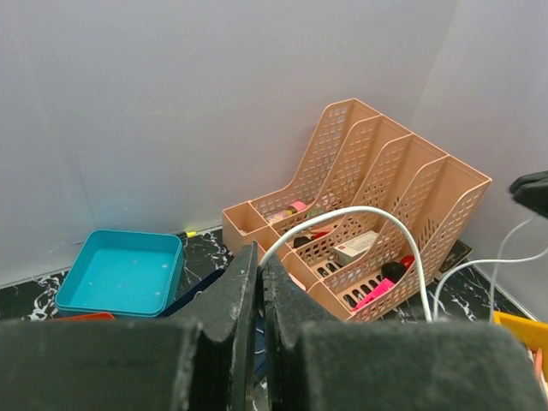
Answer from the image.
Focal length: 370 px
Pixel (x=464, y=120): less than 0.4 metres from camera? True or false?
False

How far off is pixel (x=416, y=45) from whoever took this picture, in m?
0.819 metres

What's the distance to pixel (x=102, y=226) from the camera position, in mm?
732 millimetres

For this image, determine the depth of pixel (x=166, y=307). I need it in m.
0.616 metres

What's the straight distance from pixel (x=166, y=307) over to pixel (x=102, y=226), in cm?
24.0 centimetres

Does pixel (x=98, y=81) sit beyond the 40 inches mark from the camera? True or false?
False

